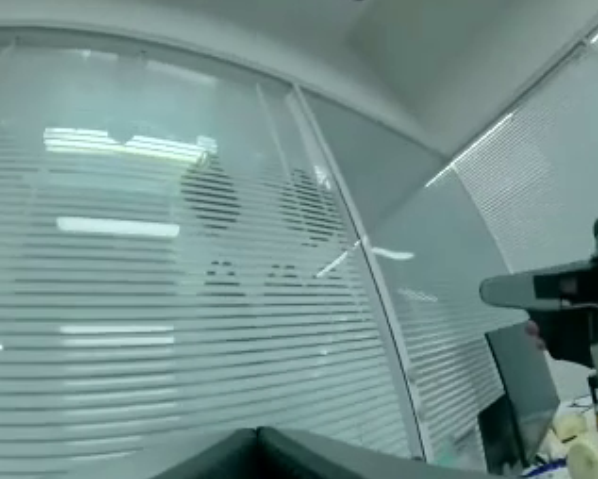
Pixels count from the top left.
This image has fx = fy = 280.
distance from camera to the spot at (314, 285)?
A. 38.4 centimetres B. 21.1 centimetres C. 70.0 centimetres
C
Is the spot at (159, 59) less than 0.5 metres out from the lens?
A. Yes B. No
B
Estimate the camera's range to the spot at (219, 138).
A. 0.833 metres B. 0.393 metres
A
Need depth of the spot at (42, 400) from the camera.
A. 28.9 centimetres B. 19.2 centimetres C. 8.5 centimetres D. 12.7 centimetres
A
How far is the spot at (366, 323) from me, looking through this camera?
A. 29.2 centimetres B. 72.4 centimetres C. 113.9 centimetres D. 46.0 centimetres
B
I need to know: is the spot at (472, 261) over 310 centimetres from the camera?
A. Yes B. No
B
